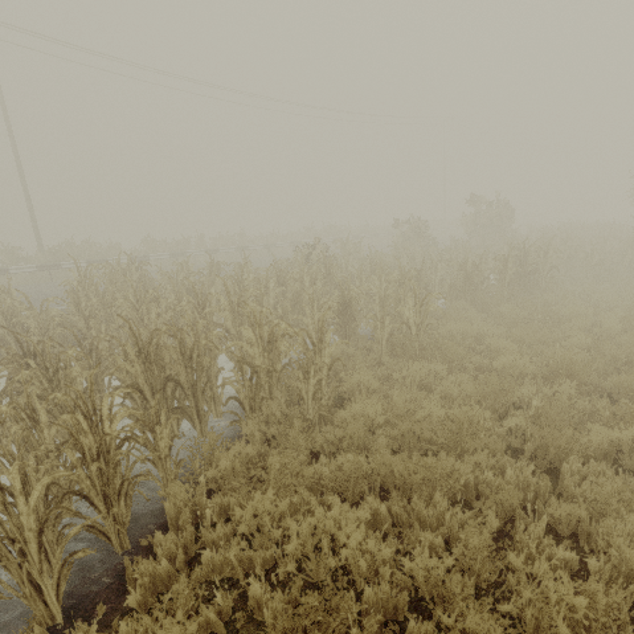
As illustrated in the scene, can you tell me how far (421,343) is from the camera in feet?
27.3

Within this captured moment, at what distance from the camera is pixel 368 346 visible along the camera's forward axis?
8.83m

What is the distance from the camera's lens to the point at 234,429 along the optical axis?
6.68 m

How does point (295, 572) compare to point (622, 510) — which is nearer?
point (295, 572)

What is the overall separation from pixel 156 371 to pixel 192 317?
319 cm

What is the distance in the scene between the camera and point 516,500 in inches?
153

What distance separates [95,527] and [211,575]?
1262 millimetres

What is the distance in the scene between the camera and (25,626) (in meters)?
3.60

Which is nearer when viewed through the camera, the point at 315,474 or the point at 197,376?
the point at 315,474

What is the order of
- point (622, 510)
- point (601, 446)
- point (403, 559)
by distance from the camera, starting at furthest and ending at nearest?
point (601, 446), point (622, 510), point (403, 559)

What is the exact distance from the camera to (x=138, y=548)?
4326 millimetres

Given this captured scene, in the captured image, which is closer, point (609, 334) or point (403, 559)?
point (403, 559)

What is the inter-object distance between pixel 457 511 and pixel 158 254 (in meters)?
22.9

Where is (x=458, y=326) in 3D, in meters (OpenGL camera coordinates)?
(3.25, -0.24, -9.39)

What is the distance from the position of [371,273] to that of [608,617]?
37.8ft

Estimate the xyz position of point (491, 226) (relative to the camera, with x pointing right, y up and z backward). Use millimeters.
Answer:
(9644, 4850, -22919)

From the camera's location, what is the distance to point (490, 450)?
4.90 m

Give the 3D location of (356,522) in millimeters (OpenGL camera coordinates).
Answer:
(402, -2042, -4013)

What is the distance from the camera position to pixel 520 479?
4.34 metres

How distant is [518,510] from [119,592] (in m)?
3.77

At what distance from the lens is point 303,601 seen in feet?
9.33

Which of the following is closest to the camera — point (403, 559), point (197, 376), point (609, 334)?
point (403, 559)
